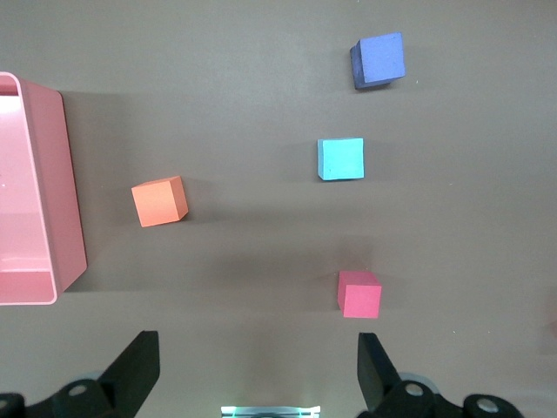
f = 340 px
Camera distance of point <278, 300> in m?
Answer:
0.620m
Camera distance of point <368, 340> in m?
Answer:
0.140m
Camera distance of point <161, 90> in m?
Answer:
0.530m
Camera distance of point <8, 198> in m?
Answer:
0.562m
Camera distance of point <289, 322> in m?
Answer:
0.631m
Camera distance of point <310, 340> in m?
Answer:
0.641m
